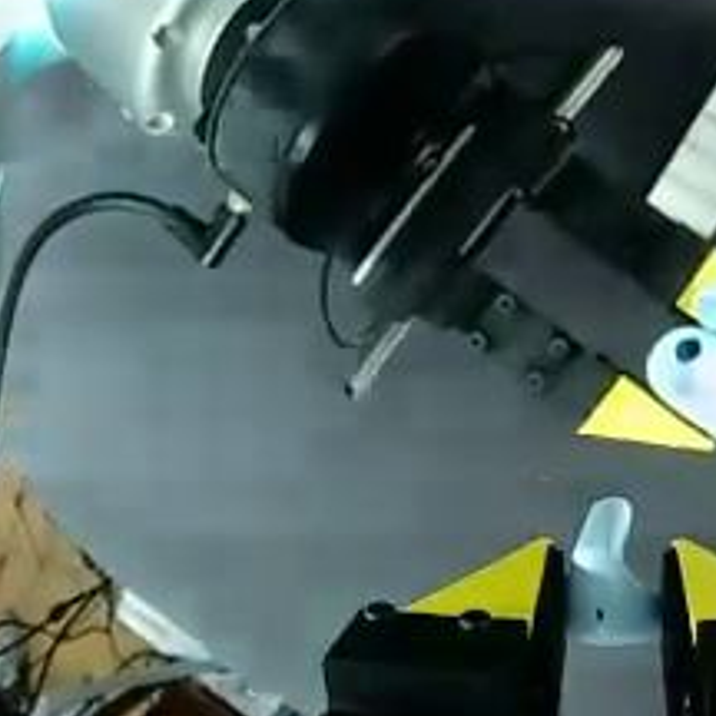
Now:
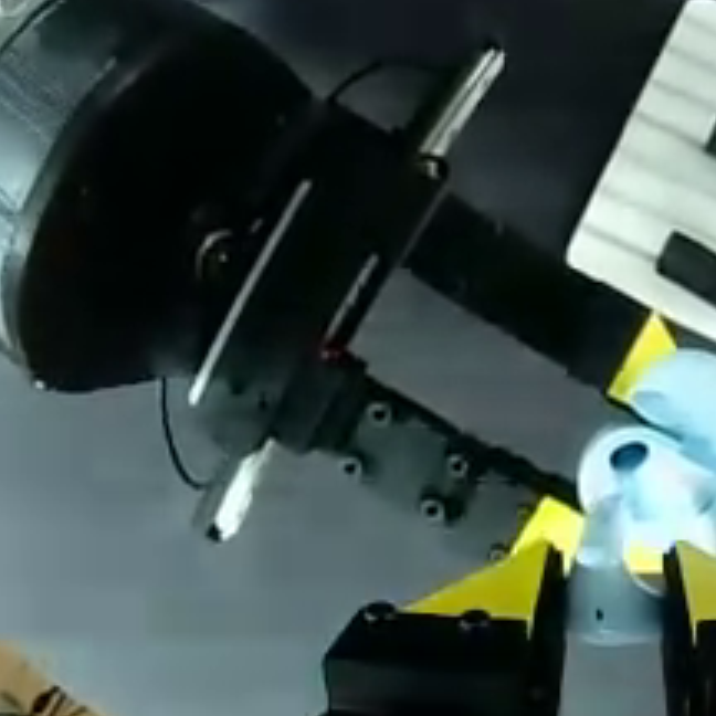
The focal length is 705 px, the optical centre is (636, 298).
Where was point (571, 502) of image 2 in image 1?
[640, 383]
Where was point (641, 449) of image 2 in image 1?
[696, 345]
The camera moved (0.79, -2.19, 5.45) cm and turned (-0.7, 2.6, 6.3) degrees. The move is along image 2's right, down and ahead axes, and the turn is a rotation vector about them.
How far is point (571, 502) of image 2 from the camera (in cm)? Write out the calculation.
Match in image 1: (640, 383)
Lens distortion: too large to triangulate
Depth by eye ≈ 14.6 cm
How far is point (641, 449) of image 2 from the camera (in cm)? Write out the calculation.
Match in image 1: (696, 345)
Lens distortion: small
Without the rotation = (696, 345) rotated by (0.7, -2.6, -6.3) degrees = (668, 331)
Shift in y = 331 − 449 = -118 px
Pixels from centre = 331 − 298 = 33 px
Depth = (focal length × move down − pixels from centre × move ahead) / shift = (705 × (-2.19) − 33 × 5.45) / (-118) = (-1543.95 − 179.85) / (-118) = -1723.8 / (-118) = 14.6 cm
